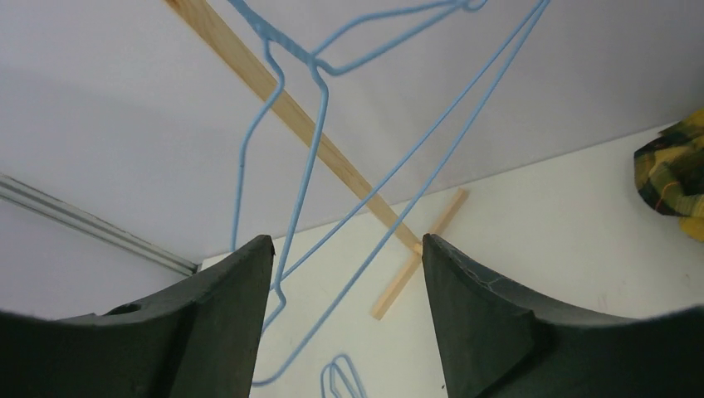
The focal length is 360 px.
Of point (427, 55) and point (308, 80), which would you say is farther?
point (308, 80)

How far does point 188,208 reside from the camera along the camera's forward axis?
2.487 feet

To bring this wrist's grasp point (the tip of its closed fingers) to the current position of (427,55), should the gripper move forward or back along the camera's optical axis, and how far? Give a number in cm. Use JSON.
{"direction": "forward", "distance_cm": 30.8}

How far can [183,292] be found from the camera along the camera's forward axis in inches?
3.43

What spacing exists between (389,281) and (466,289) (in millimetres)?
561

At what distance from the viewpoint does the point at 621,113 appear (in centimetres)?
52.2

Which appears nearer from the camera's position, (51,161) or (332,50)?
(332,50)

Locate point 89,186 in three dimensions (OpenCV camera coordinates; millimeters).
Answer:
(-517, -26, 705)

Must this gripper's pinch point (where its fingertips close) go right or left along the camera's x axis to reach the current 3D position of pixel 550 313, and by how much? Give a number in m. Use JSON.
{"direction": "right", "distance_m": 0.041}

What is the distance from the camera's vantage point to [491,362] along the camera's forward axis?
7.8 cm

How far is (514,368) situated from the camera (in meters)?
0.07

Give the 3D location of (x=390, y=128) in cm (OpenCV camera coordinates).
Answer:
(6.3, -11.3, 56.1)

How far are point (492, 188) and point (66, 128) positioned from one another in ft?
2.36

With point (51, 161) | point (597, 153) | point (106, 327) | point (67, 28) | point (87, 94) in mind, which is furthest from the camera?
point (51, 161)

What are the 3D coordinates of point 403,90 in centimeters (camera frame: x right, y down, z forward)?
(7.4, -15.4, 50.3)

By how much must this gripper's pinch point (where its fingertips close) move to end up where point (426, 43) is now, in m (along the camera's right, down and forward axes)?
(0.096, -0.212, 0.295)

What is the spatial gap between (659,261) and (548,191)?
0.17 metres

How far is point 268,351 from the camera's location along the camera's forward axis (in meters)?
0.69

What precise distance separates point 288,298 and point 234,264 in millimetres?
662

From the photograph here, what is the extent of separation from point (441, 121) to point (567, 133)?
20.5cm

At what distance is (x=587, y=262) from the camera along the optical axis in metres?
0.49

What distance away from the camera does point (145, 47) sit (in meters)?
0.46

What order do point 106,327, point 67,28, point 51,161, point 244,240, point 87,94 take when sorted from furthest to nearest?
point 244,240 → point 51,161 → point 87,94 → point 67,28 → point 106,327

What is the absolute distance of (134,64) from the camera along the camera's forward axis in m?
0.48

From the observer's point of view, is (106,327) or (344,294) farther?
(344,294)

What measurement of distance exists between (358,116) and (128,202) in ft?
1.75

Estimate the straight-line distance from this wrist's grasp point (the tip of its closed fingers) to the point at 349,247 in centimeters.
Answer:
57.8
